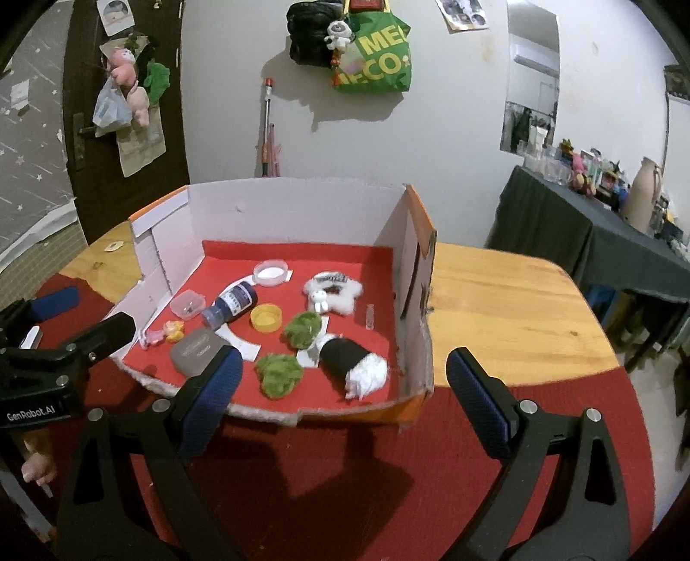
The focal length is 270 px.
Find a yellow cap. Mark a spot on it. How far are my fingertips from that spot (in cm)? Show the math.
Where the fingertips would meet: at (345, 349), depth ≈ 12.9 cm
Yellow cap: at (266, 317), depth ≈ 24.6 cm
Forward = object depth − fingertip depth = 24.6 − 12.9 = 11.7 cm
Right of the fingertips ≈ -7.4 cm
Down from the fingertips ≈ 0.4 cm
Distance = √(forward² + right² + down²) = √(11.7² + (-7.4)² + 0.4²) = 13.8 cm
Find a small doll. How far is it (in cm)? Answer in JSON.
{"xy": [166, 333], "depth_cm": 20.8}
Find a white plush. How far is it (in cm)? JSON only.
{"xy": [332, 291], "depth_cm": 27.8}
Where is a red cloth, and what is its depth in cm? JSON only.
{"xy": [345, 474], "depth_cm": 13.8}
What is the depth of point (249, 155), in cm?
128.7
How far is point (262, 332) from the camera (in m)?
0.238
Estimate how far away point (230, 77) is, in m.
1.028
